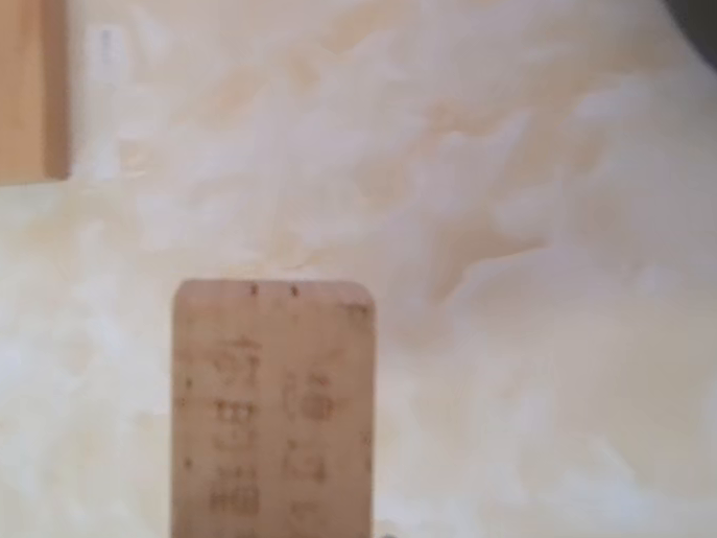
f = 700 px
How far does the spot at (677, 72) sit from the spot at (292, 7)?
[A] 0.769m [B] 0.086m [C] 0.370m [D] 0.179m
B
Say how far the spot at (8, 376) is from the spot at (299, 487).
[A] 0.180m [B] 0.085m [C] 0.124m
C
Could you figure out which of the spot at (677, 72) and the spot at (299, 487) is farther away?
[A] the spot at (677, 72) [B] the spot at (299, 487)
A
